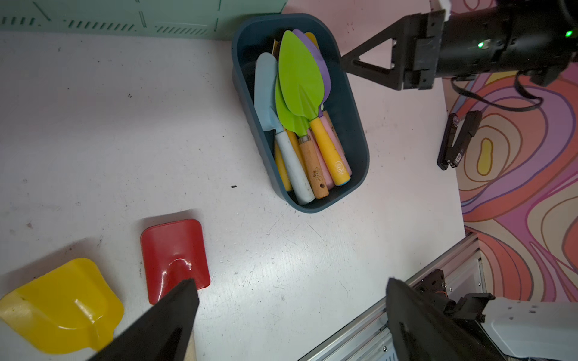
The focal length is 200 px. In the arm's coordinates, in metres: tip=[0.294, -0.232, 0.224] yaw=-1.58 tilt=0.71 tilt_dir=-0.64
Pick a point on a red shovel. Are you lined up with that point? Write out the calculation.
Red shovel: pixel (171, 242)
Where the gripper would land if it went straight down: (222, 227)
Offset right in the picture ~ -0.060 m
Offset up in the picture ~ -0.011 m
Picture right, in the arm's axes = (cos(yaw), sin(yaw)) = (cos(-1.58), sin(-1.58)) = (-0.009, -1.000)
Picture up, in the arm's axes = (-sin(yaw), cos(yaw)) = (1.000, -0.009)
Move = offset right * picture right + offset up * picture up = -0.060 * (-0.009, -1.000) + (-0.011) * (1.000, -0.009) = (-0.010, 0.060) m
New position = tip + move = (0.294, -0.232) + (-0.010, 0.060) = (0.284, -0.172) m
Length of the move = sqrt((-0.010)**2 + 0.060**2) = 0.061 m
Lined up (within 0.02 m)? 0.061 >= 0.02, so no
